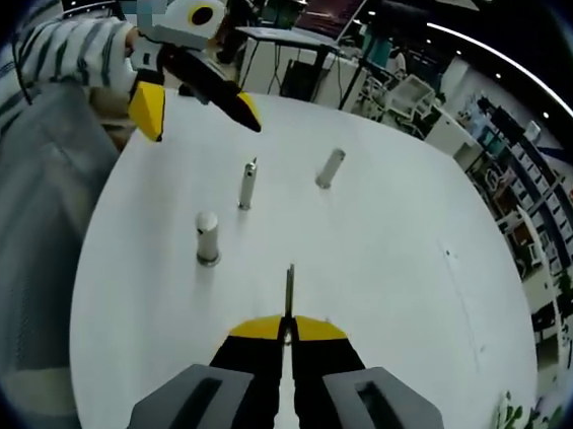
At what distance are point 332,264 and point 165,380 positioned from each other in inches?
8.78

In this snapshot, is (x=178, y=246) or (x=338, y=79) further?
(x=338, y=79)

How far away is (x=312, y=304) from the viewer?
21.3cm

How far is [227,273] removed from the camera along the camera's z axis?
0.688 ft

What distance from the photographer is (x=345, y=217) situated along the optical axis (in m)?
0.306

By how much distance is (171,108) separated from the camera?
377mm

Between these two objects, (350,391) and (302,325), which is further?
(302,325)

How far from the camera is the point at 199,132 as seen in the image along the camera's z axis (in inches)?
13.45

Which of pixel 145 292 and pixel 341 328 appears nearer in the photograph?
pixel 145 292

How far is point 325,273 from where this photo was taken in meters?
0.240

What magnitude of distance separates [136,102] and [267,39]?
50.7cm

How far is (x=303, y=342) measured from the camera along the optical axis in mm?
80

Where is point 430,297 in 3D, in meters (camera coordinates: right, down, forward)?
(0.222, 0.124, 0.258)

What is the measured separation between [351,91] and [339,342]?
89.11 inches

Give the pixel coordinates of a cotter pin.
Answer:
(289, 278)

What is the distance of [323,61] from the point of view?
0.690m

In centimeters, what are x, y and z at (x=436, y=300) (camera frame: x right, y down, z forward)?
(23.7, 13.2, 25.7)

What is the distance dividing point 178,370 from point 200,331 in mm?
46
